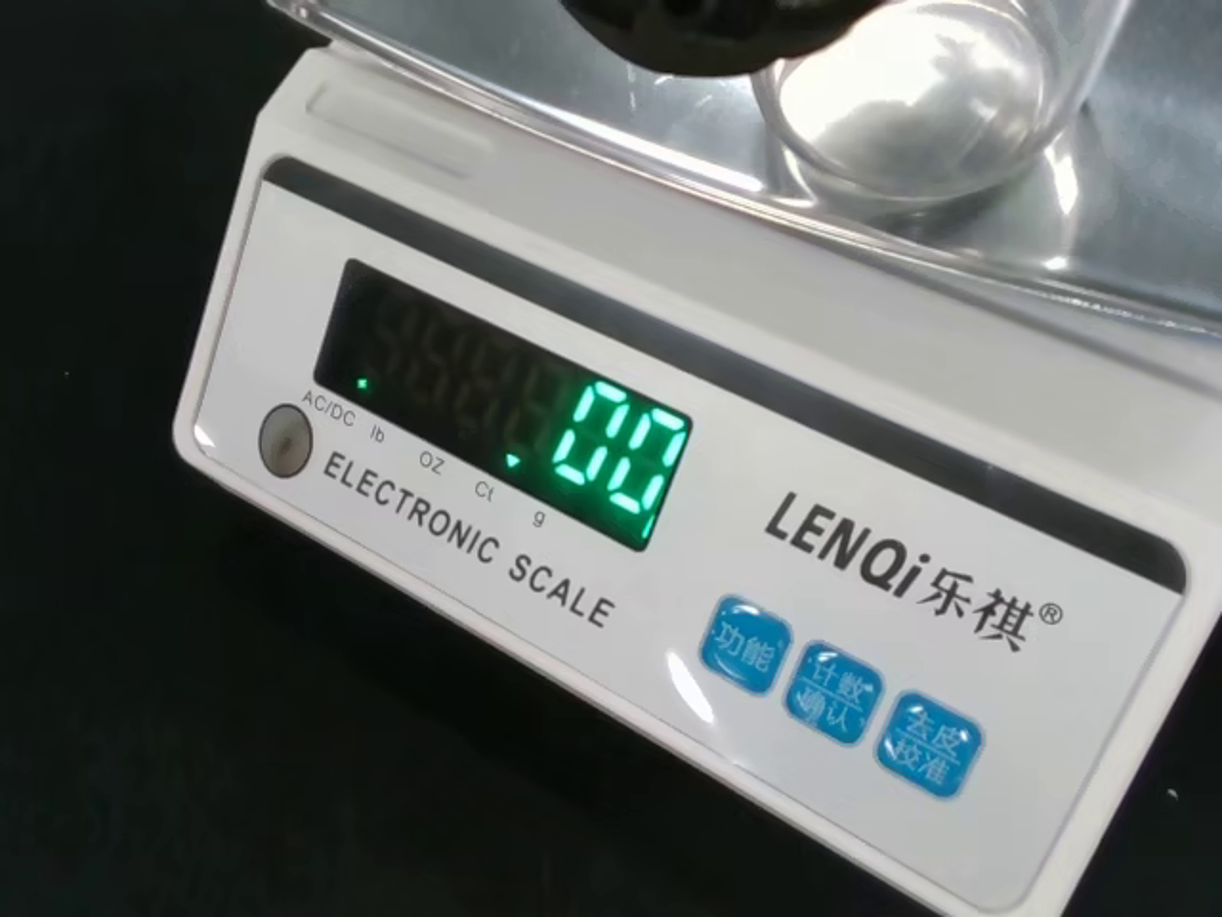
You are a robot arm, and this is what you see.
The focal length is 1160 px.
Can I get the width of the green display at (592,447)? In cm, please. 2.5 cm
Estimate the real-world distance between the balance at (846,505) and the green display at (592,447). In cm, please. 4.6 cm
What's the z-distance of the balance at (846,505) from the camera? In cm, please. 18.5 cm
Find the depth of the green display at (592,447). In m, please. 0.204 m
